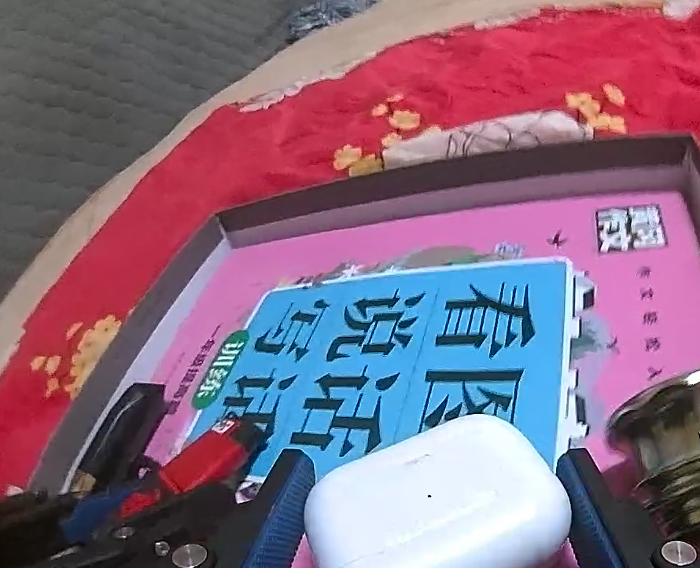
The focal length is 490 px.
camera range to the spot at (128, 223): 50.9 centimeters
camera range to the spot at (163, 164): 61.6 centimeters
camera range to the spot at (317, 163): 37.1 centimeters
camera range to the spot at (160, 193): 53.8 centimeters
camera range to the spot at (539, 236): 21.2 centimeters
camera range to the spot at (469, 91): 36.5 centimeters
